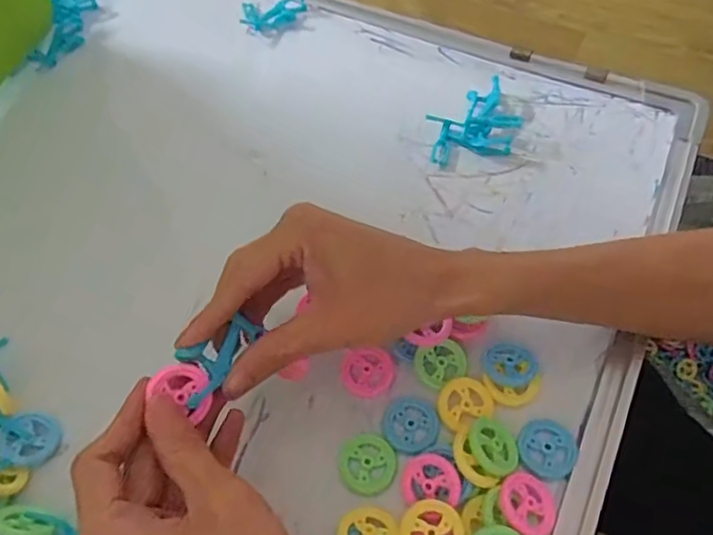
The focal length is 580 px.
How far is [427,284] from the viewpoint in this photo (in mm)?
272

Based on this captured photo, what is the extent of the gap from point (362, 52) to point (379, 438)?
31.9 centimetres

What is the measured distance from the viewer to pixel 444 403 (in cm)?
31.4

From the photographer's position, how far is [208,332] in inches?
10.66

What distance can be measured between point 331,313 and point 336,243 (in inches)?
1.28

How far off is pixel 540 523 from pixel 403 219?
201mm

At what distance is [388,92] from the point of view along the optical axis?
17.70 inches

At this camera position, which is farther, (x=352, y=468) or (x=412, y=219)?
(x=412, y=219)

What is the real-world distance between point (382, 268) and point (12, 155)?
0.352 m

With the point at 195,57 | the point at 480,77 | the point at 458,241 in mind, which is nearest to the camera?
the point at 458,241

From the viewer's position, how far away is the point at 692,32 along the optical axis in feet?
3.981

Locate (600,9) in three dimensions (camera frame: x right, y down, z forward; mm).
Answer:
(540, -571, 1279)

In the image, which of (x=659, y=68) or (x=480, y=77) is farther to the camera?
(x=659, y=68)

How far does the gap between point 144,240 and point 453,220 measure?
0.892 feet

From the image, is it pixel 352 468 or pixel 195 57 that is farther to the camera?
pixel 195 57

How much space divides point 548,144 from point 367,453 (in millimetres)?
257

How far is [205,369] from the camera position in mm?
268

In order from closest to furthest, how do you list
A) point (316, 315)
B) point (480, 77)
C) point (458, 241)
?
point (316, 315) → point (458, 241) → point (480, 77)

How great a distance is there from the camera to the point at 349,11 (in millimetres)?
501

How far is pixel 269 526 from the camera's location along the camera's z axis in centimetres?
22.2

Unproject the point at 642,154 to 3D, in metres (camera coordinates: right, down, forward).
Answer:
(0.203, -0.080, 0.410)

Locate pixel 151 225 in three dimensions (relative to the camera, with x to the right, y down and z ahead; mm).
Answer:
(-176, -36, 497)

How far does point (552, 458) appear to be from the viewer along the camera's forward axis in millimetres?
299
